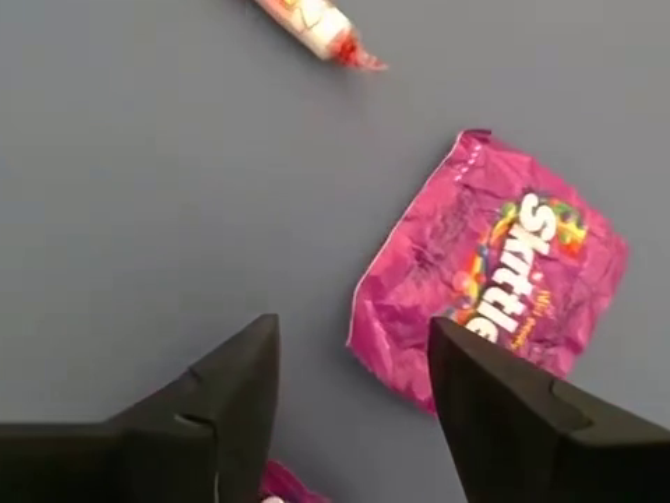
Robot, how far are your fingertips from the magenta packet located at (500, 259)?
About 5 centimeters from the magenta packet located at (500, 259).
